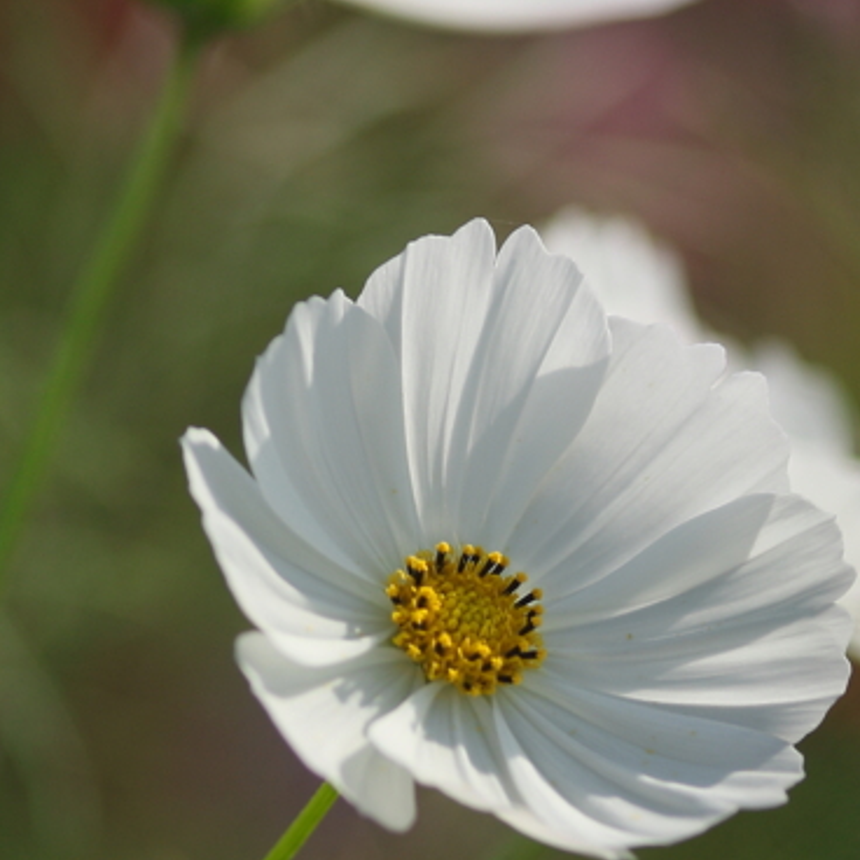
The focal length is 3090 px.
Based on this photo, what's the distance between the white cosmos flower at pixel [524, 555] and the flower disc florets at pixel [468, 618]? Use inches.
0.4 inches
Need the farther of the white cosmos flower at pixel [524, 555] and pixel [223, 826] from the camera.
Pixel [223, 826]
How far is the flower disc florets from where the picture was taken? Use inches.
10.8 inches
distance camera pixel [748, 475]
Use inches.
10.6 inches
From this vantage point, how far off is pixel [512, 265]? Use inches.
10.6 inches
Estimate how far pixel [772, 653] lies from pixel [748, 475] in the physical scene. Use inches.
0.6 inches
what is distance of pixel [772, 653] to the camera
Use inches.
10.6 inches
